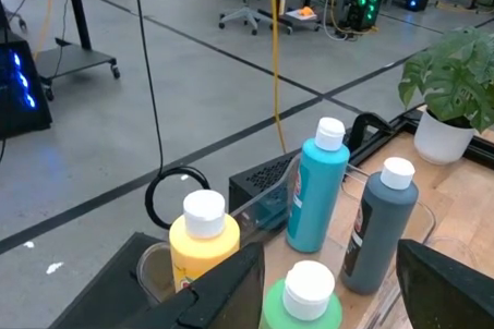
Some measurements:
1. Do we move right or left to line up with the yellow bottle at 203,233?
left
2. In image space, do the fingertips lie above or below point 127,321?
above
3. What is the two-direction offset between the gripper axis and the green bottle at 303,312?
left by 0.6 centimeters and down by 7.6 centimeters
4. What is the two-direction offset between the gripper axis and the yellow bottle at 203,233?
left by 7.1 centimeters and down by 5.2 centimeters
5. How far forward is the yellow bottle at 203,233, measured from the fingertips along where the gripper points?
about 11.3 centimeters
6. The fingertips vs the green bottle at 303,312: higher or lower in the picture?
higher
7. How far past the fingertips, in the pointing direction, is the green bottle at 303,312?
about 6.5 centimeters
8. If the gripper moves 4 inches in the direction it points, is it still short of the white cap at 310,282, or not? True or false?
false
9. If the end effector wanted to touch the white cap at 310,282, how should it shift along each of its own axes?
left by 0.2 centimeters, down by 5.9 centimeters and forward by 6.9 centimeters
